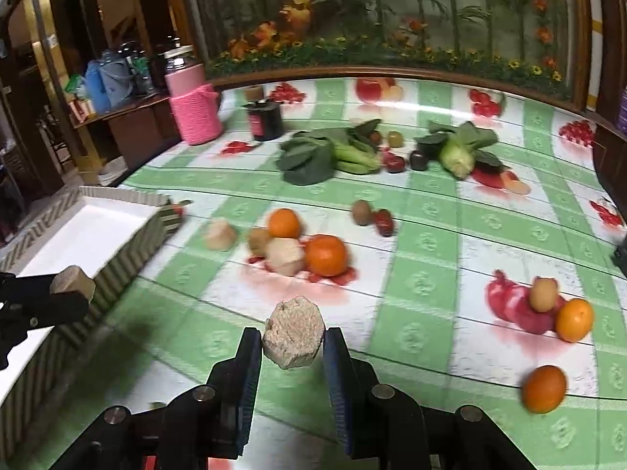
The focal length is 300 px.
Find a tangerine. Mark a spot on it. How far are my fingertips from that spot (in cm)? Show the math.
Where the fingertips would meet: at (292, 342), depth ≈ 12.9 cm
Tangerine: at (283, 222), depth ≈ 25.5 cm
Ahead = object depth - fingertip depth = 25.5 - 12.9 = 12.6 cm
Right of the fingertips ≈ -0.7 cm
Down from the fingertips ≈ -6.9 cm
Straight-line distance = √(ahead² + right² + down²) = √(12.6² + (-0.7)² + (-6.9)²) = 14.4 cm
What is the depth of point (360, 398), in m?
0.077
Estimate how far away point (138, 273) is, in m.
0.268
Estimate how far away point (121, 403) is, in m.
0.169
